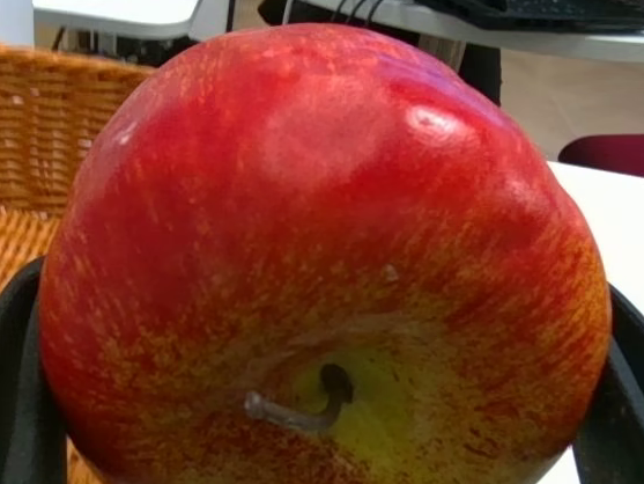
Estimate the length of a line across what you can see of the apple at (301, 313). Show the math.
Actual span ≈ 6.7 cm
Edge pixels: (99, 474), (525, 136)
Span in the image = √((525 - 99)² + (474 - 136)²) = 544 px
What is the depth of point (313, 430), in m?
0.10
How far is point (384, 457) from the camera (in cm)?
9.8
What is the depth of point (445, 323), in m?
0.09
